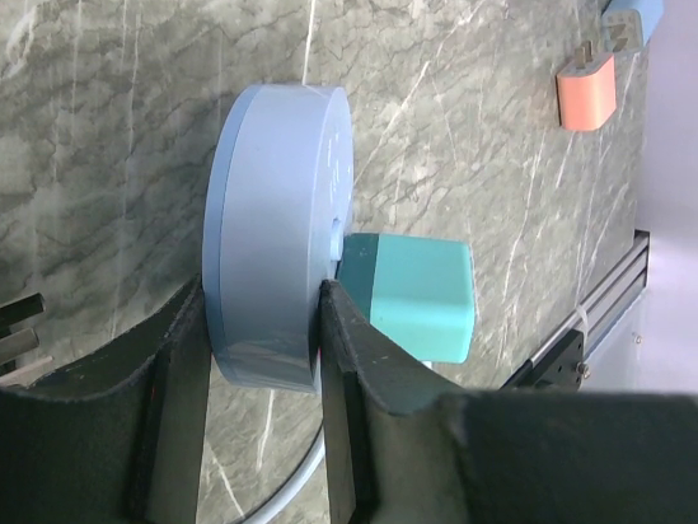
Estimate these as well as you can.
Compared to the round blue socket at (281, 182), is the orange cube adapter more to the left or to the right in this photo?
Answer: right
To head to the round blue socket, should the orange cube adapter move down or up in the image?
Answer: down
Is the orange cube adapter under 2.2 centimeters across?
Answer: no
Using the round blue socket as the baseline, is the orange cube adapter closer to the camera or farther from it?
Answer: farther
